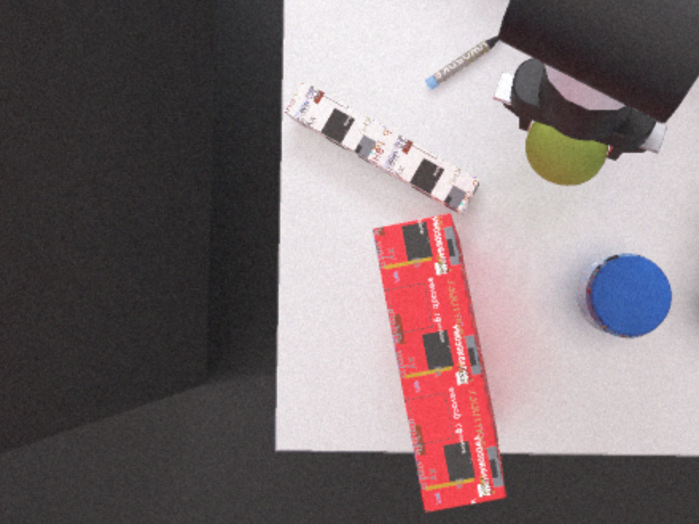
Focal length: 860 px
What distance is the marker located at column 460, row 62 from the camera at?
34.3 in
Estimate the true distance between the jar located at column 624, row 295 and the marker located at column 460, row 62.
11.6 in
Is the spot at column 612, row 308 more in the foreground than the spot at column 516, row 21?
Nope
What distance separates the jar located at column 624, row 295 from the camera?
29.7 in
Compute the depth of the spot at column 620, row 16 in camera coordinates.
16.9 in
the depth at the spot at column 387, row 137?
33.4 in
